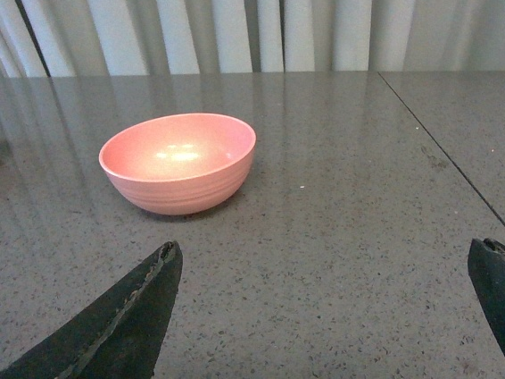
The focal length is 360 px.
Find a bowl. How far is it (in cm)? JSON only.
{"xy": [175, 164], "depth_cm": 37.6}
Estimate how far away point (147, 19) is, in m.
0.699
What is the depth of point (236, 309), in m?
0.232
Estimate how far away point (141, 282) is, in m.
0.079
